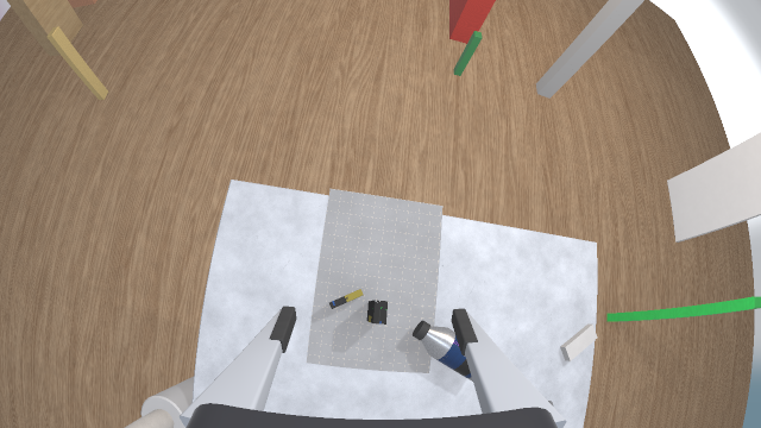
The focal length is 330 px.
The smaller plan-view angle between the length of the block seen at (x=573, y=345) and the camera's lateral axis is 24 deg.
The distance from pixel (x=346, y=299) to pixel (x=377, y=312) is 5.7 cm.
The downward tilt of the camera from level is 72 deg.
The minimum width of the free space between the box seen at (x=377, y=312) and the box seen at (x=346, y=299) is 1.4 cm.
